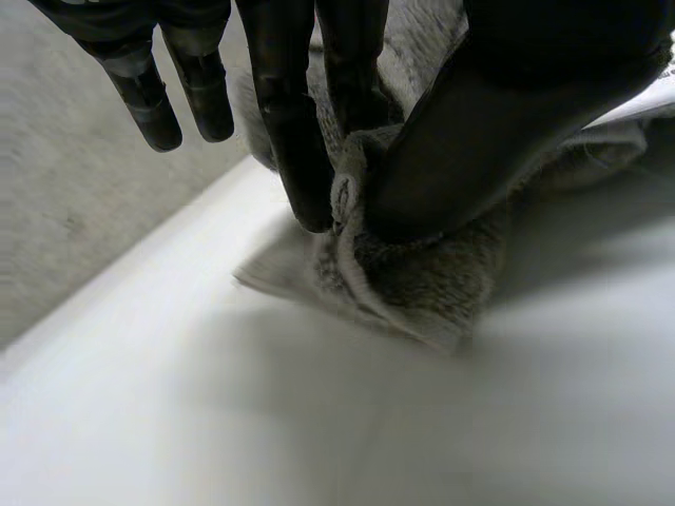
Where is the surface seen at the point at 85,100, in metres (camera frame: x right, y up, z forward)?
(-0.360, 0.223, 0.585)

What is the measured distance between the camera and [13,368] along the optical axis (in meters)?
0.392

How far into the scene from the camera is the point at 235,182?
639mm

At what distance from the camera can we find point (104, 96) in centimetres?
60.6

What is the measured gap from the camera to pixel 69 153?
0.560 metres

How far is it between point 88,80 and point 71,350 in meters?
0.437

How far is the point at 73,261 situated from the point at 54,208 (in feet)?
0.242

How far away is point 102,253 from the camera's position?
0.576 metres

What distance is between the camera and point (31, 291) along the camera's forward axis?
50.7 centimetres

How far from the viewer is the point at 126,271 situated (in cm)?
49.2

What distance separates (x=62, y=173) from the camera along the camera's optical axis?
1.807 feet

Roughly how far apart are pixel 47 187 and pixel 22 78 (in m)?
0.142

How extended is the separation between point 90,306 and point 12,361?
91mm

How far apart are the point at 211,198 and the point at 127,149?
0.489 feet

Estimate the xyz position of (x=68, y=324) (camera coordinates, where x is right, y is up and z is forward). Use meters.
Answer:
(-0.277, -0.069, 0.420)

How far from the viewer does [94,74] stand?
0.599 m

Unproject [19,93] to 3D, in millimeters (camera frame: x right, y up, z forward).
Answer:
(-408, 209, 525)
